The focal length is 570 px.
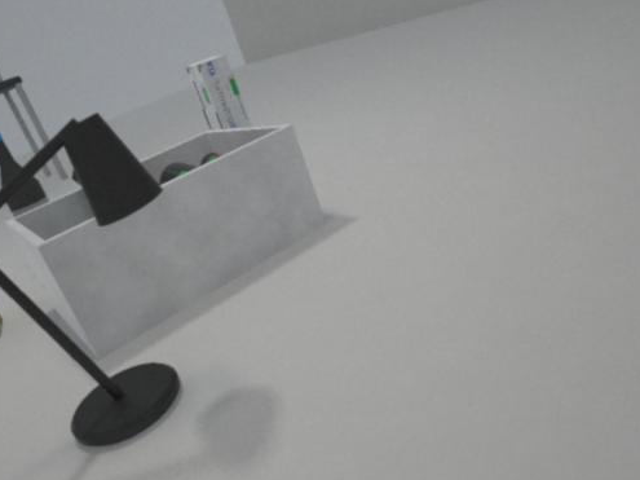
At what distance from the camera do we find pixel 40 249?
67.2 centimetres

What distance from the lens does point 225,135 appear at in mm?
1023

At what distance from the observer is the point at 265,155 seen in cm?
83.9

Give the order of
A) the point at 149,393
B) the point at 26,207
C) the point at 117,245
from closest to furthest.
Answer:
1. the point at 149,393
2. the point at 117,245
3. the point at 26,207

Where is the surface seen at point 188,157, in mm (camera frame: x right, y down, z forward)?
(-251, -157, 1069)

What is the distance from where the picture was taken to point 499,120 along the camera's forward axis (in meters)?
1.134

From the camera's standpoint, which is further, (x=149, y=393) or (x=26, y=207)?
(x=26, y=207)

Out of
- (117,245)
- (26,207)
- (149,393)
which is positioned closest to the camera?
(149,393)

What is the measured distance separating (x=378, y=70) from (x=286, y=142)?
159.2cm

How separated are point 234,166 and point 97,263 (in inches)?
9.17

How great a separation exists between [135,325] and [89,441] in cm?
22.3

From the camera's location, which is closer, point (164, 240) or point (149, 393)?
point (149, 393)

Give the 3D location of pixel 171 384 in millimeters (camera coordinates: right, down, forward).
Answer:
(-156, 152, 588)

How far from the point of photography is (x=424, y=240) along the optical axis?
2.469 feet

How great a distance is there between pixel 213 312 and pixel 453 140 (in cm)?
61.3

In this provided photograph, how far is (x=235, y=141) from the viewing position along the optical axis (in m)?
1.003

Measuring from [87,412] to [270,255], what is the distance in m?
0.364

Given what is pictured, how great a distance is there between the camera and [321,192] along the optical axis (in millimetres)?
1086

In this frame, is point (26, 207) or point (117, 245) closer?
point (117, 245)

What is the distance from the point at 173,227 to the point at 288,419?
1.189 feet

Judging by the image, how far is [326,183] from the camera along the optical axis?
3.705 feet

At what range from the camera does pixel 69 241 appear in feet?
2.265

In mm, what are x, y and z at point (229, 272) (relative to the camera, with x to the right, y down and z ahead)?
(-133, 47, 828)
